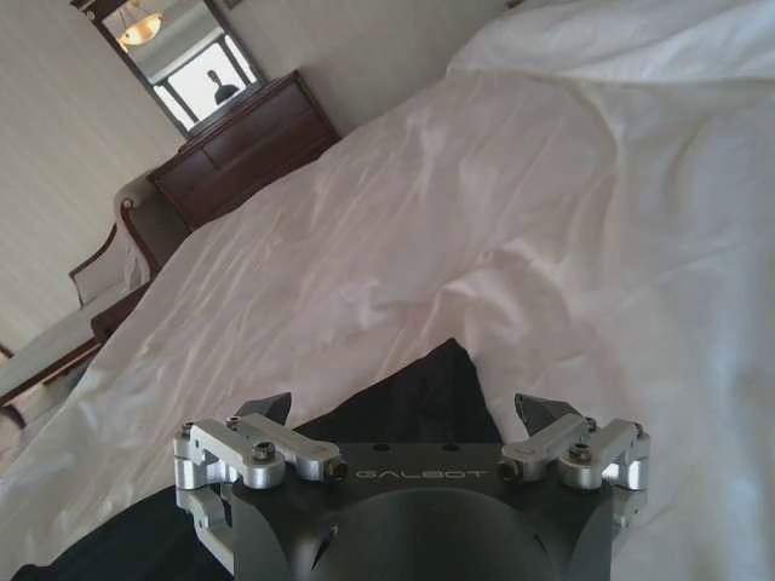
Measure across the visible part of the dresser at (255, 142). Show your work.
Actual size ≈ 112.8 cm
Edges: (167, 199), (317, 103)
Apparent size = √((317 - 167)² + (199 - 103)²) = 178 px
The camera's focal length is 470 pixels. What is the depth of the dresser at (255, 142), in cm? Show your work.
Depth = focal length × actual size / apparent size = 470 × 112.8 / 178 = 297.8 cm
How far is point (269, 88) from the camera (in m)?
2.818
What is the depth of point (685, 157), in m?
0.434
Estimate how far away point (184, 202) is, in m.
3.021
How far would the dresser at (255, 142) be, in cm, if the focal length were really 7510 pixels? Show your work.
Depth = focal length × actual size / apparent size = 7510 × 112.8 / 178 = 4759.1 cm
